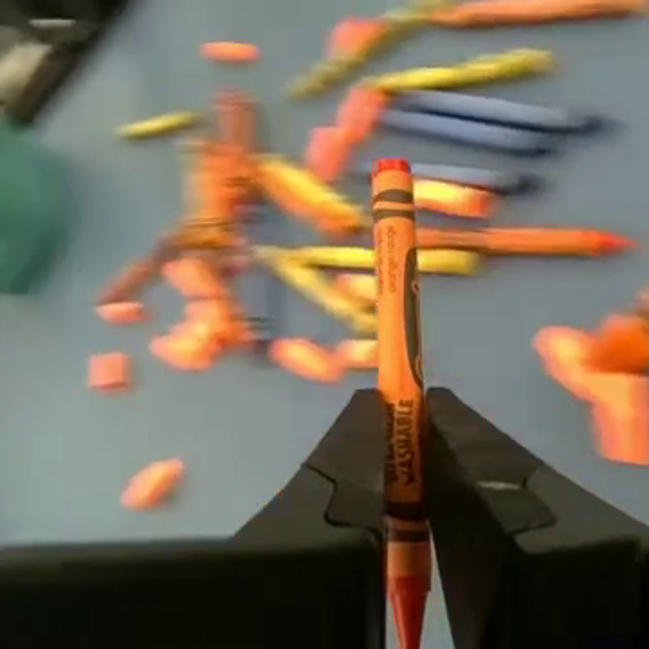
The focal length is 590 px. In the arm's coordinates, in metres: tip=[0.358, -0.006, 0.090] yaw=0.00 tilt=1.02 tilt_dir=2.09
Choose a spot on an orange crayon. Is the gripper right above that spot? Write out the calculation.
Orange crayon: pixel (397, 361)
Where the gripper would land: (574, 494)
Gap right in the image ≈ 0.007 m, after correcting for the viewing angle (in raw pixels, the point is left of the landing spot)
Gap up in the image ≈ 0.007 m
Image right, in the arm's axes = (cos(yaw), sin(yaw)) = (cos(0.00), sin(0.00)) = (1.000, 0.000)
Image up, in the arm's axes = (-sin(yaw), cos(yaw)) = (0.000, 1.000)
Move = gap right × image right + gap up × image up = 0.007 × (1.000, 0.000) + 0.007 × (0.000, 1.000) = (0.007, 0.007) m
Target = tip + move = (0.358, -0.006) + (0.007, 0.007) = (0.365, 0.001) m
Length of the move = √(0.007² + 0.007²) = 0.010 m
Lined up (within 0.02 m)? 0.010 < 0.02, so yes
